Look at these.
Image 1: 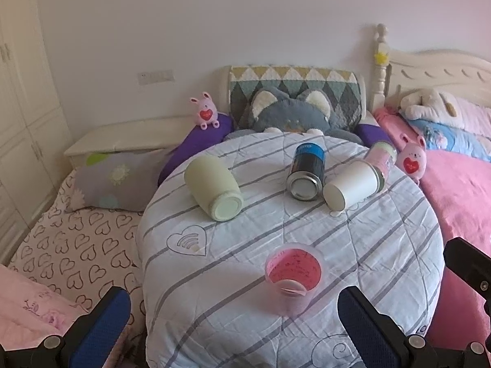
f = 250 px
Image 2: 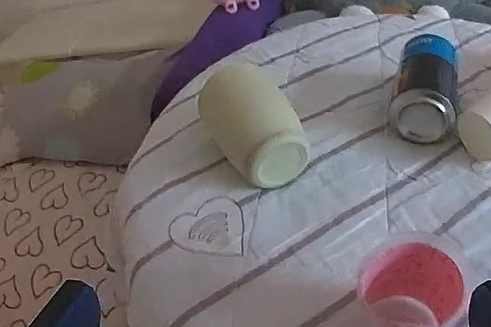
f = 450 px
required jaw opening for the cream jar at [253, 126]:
2.9 inches
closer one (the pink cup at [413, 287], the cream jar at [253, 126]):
the pink cup
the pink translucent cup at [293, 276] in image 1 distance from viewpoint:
10.4 inches
